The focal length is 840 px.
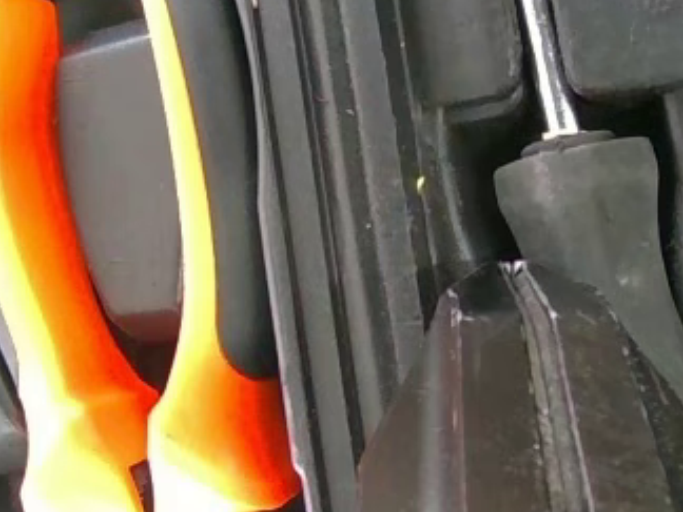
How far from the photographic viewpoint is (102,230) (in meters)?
0.123

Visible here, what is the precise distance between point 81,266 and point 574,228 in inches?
2.87

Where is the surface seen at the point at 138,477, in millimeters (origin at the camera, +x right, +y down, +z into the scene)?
(-28, 31, 121)

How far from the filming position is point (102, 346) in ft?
0.410

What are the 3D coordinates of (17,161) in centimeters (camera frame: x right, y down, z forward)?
(-4.6, -1.4, 12.6)

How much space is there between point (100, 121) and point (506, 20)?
6.0 centimetres

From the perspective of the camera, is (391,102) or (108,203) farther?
(108,203)

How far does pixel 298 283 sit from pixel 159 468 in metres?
0.034

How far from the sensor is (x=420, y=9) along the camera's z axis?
0.325 ft

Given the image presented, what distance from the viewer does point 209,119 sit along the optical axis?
4.23 inches

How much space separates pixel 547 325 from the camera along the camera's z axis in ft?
0.260

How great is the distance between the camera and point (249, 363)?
110mm

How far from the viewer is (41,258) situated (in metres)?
0.124

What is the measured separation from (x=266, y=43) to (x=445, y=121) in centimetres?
2.4

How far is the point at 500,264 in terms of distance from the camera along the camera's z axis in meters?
0.096

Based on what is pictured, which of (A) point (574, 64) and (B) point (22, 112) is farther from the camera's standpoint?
(B) point (22, 112)

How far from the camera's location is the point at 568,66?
9.4 cm

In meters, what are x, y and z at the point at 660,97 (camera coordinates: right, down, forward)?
(0.036, -0.018, 0.091)

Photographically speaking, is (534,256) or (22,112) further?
(22,112)
